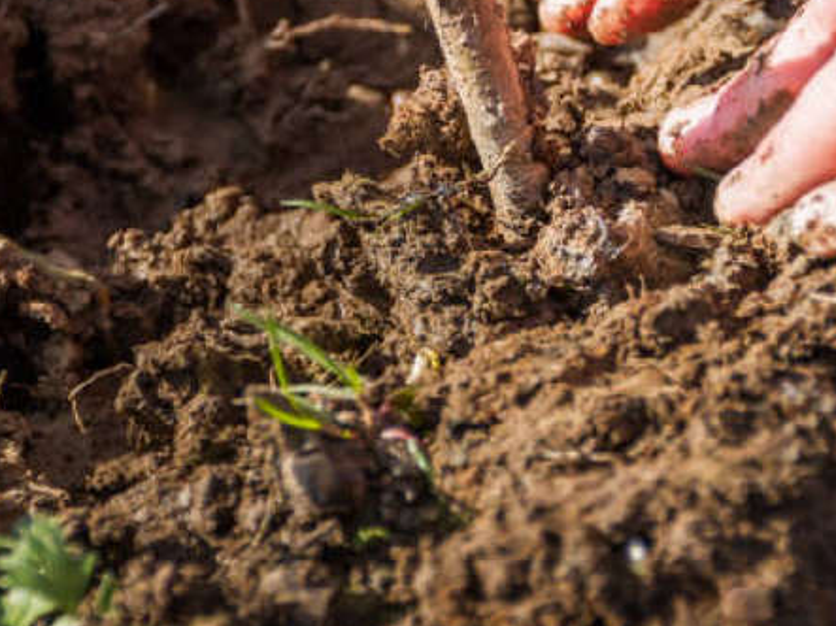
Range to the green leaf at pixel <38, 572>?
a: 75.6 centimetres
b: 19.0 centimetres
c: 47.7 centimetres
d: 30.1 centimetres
d: 30.1 centimetres
